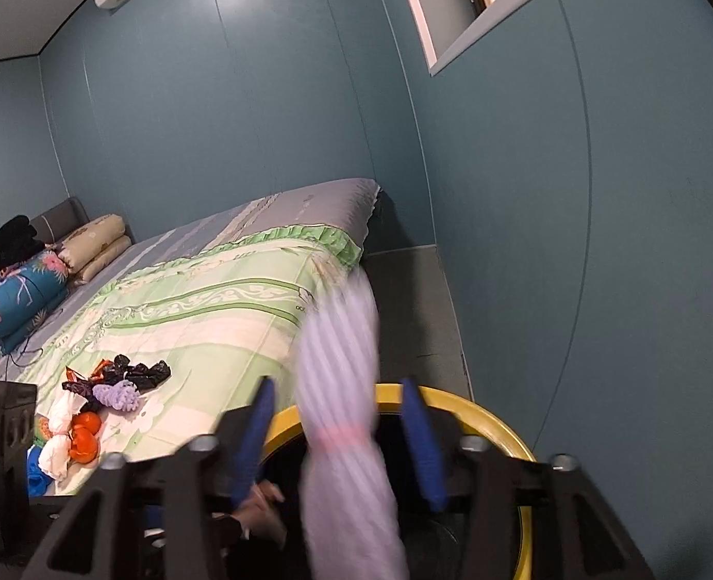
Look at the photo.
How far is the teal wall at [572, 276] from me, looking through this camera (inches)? The camera is 8.7 inches from the teal wall at [572, 276].
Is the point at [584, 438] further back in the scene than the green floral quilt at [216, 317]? No
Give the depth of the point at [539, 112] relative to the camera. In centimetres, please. Close to 21.2 centimetres.
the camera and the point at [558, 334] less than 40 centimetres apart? Yes
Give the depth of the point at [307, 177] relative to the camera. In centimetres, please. 165.2 centimetres.
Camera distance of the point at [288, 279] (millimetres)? Around 602 millimetres.
